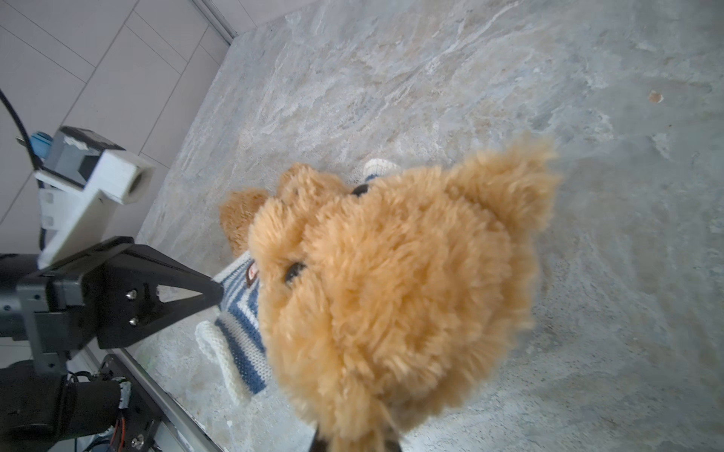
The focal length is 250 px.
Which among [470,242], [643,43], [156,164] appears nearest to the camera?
[470,242]

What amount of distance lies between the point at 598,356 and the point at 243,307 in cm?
25.5

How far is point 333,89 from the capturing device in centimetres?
40.0

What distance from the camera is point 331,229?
87mm

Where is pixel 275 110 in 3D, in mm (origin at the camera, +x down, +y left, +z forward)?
(-226, 133, 461)

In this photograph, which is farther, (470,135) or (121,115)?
(121,115)

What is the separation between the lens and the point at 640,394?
15.6 centimetres

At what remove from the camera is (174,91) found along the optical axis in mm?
640

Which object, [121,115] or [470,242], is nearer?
[470,242]

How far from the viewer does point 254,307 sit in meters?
0.20

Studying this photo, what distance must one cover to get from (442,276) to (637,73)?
0.29 m

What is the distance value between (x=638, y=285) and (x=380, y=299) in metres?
0.21

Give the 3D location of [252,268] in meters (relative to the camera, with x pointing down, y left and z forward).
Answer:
(0.019, 0.079, 0.209)

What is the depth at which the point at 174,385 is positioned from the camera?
0.35 m

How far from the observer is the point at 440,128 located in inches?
11.22

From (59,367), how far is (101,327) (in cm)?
2.9

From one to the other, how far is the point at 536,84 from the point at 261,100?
1.466 feet

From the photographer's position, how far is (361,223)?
8.1 centimetres

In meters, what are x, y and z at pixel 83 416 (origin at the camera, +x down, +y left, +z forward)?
(0.205, 0.340, 0.324)

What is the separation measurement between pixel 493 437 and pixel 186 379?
36.6cm

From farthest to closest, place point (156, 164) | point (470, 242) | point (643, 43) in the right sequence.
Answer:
point (156, 164), point (643, 43), point (470, 242)

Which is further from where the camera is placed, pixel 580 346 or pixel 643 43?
pixel 643 43

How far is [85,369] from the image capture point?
47.3 cm
